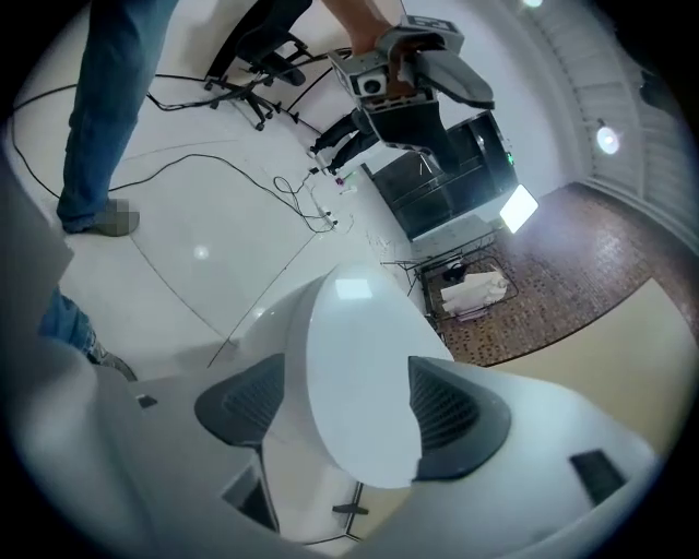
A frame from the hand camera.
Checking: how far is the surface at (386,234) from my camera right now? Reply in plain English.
Roughly 8 feet from the viewpoint.
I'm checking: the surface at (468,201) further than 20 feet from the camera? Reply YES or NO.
NO
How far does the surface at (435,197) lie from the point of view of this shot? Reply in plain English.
That's 11 feet.
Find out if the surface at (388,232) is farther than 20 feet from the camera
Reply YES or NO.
NO
